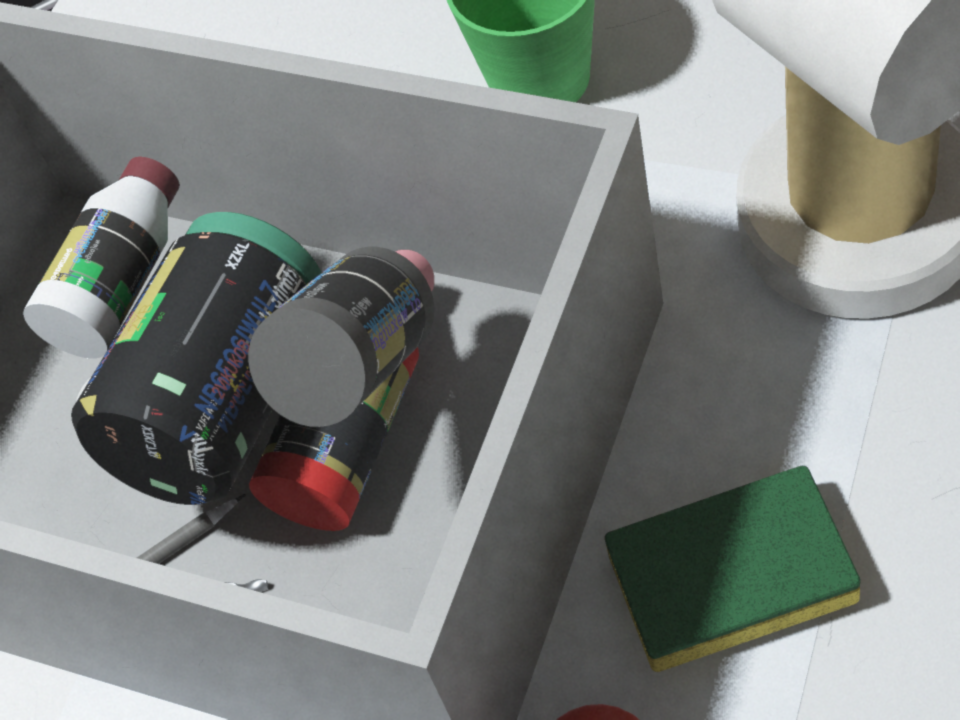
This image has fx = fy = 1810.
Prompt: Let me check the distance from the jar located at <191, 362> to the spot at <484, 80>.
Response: About 33.4 cm, straight-line.

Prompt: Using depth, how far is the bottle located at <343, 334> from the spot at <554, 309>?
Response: 9.9 cm or so.

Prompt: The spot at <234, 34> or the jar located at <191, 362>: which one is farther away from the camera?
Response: The spot at <234, 34>, by depth.

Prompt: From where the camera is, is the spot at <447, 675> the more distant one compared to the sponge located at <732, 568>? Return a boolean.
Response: False

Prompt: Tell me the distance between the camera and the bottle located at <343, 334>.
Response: Roughly 84.1 cm from the viewpoint.

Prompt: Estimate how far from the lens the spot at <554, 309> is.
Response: That's 83.2 cm.

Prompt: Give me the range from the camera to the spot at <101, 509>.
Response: I'd say 101.1 cm.

